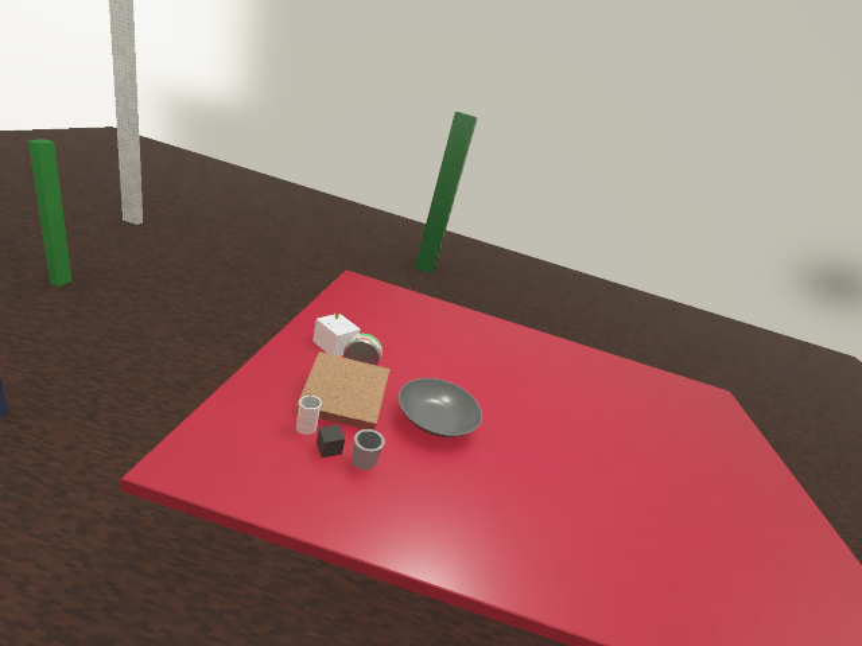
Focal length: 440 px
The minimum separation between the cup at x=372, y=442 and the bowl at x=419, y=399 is 8.7cm.
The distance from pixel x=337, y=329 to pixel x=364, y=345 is 9.2cm.
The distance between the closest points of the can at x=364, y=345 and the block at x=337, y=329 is 1.6cm.
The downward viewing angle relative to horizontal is 27°.
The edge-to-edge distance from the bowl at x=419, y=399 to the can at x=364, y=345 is 9.1cm.
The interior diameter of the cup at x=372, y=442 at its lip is 4.4cm.
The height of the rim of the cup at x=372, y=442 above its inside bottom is 4.4cm.
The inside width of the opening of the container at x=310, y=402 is 3.5cm.
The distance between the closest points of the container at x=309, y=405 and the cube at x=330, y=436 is 2.3cm.
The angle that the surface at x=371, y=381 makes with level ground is 16°.
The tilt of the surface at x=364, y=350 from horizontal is 89°.
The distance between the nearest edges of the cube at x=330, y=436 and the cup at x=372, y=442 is 1.6cm.
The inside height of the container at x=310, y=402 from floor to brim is 5.6cm.
